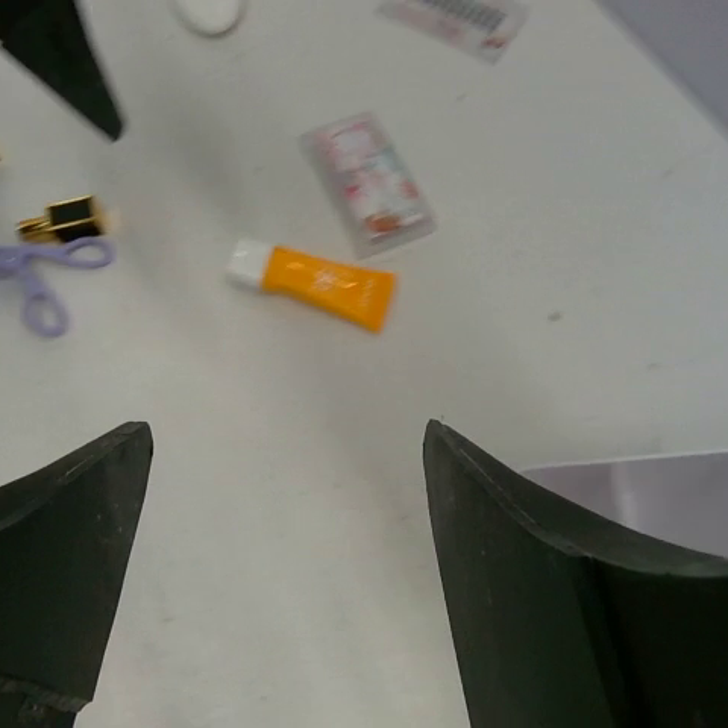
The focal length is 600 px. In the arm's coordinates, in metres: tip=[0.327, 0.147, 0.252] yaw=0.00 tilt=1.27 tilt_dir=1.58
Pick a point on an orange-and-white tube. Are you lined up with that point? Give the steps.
Orange-and-white tube: at (314, 282)
Spot straight below the gripper: (316, 542)
Offset right in the picture ≈ -0.001 m
Offset up in the picture ≈ 0.169 m
Picture right, in the arm's axes = (cos(yaw), sin(yaw)) = (cos(0.00), sin(0.00)) = (1.000, 0.000)
Picture up, in the arm's axes = (-sin(yaw), cos(yaw)) = (0.000, 1.000)
Move = offset right * picture right + offset up * picture up = -0.001 * (1.000, 0.000) + 0.169 * (0.000, 1.000) = (-0.001, 0.169) m
Goal = tip + move = (0.327, 0.147) + (-0.001, 0.169) = (0.326, 0.316) m
Distance to move = sqrt((-0.001)^2 + 0.169^2) = 0.169 m
Lined up (within 0.02 m)? 0.169 >= 0.02, so no
